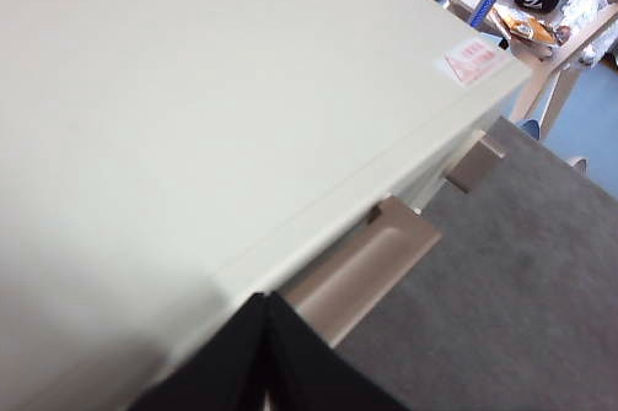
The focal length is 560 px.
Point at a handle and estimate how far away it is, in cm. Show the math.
Location: (342, 290)
Edge pixels: (341, 246), (386, 291)
Span in pixels = √((386 - 341)² + (291 - 246)²) = 64 px
True span ≈ 2.2 cm
Depth = focal length × true span / span in pixels = 560 × 2.2 / 64 = 19.2 cm
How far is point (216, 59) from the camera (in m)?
0.238
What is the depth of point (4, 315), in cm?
14.5
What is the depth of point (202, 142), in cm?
20.2
